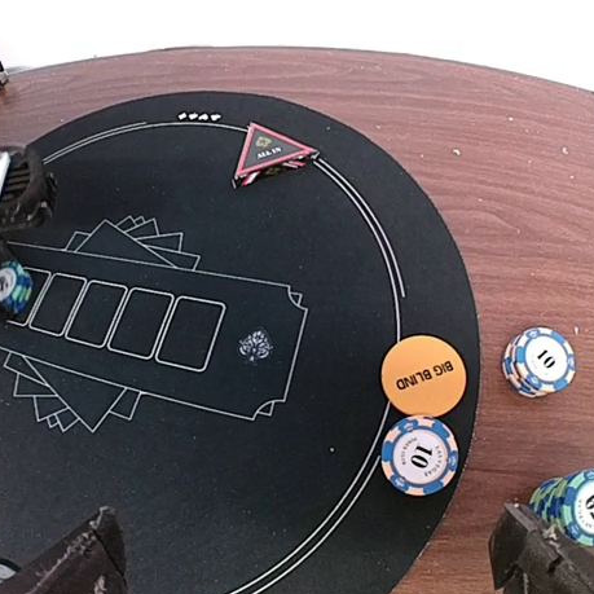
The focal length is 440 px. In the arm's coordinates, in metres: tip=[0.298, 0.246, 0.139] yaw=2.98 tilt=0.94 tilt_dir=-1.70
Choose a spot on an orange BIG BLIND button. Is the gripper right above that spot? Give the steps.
Orange BIG BLIND button: pixel (423, 369)
Going straight down, the gripper lands at: (326, 539)
Offset right in the picture ≈ 0.057 m
Offset up in the picture ≈ 0.089 m
Picture right, in the arm's axes = (cos(yaw), sin(yaw)) = (cos(2.98), sin(2.98)) = (-0.987, 0.161)
Picture up, in the arm's axes = (-sin(yaw), cos(yaw)) = (-0.161, -0.987)
Move = offset right * picture right + offset up * picture up = 0.057 * (-0.987, 0.161) + 0.089 * (-0.161, -0.987) = (-0.071, -0.079) m
Target = tip + move = (0.298, 0.246) + (-0.071, -0.079) = (0.227, 0.167) m
Distance to move = sqrt((-0.071)^2 + (-0.079)^2) = 0.106 m
Lined up (within 0.02 m)? 0.106 >= 0.02, so no
